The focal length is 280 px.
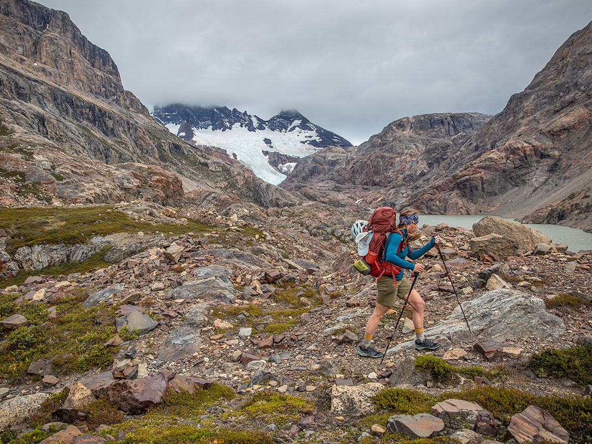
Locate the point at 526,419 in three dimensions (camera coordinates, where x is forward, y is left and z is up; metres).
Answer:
(4.41, -3.53, -3.04)

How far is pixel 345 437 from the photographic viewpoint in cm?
480

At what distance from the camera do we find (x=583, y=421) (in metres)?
4.36

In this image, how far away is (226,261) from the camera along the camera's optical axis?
18.5m

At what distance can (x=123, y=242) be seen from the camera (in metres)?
25.1

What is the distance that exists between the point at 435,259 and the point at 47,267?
2901cm

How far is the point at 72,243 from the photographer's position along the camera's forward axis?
24826 millimetres

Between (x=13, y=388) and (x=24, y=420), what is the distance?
2.74 meters

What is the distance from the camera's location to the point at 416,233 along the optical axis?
7812mm

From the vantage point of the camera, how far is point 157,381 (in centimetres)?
637

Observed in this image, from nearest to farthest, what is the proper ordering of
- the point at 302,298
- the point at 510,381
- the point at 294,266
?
the point at 510,381 < the point at 302,298 < the point at 294,266

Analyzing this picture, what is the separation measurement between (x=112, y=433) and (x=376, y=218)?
24.2 ft

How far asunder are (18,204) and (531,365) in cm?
5651

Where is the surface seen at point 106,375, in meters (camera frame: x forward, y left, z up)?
(7.65, 5.25, -4.26)

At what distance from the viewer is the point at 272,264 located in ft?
76.9

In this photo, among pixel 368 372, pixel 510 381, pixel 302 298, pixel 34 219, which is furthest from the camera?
pixel 34 219

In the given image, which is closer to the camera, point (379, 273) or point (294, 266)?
point (379, 273)

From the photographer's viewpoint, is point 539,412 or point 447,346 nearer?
point 539,412

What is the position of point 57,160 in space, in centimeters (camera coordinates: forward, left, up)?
(5311, 4600, 1177)

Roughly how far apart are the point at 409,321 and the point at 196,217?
38051 mm

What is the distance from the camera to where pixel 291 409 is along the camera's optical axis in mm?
5717

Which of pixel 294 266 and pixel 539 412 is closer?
pixel 539 412

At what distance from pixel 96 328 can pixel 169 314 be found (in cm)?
252
